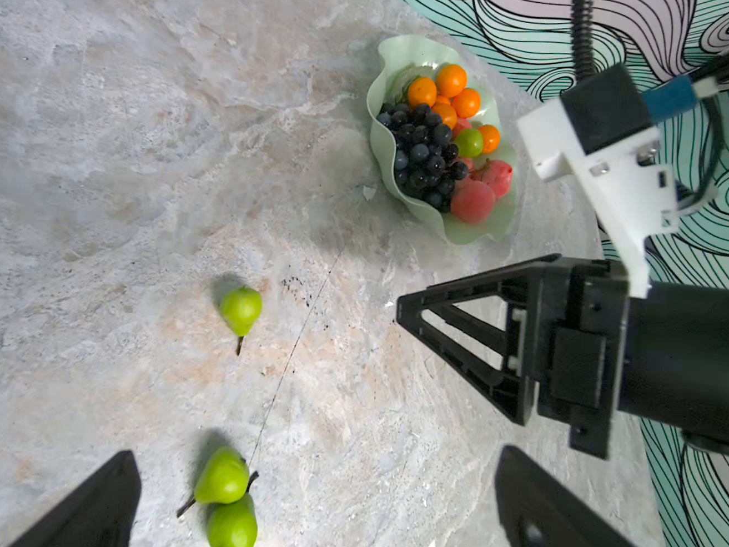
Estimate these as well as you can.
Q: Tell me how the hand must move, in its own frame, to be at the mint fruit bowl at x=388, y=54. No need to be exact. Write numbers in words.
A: right eight centimetres / up eight centimetres / forward thirty-seven centimetres
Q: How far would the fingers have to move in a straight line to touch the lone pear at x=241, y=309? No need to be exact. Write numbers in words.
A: eighteen centimetres
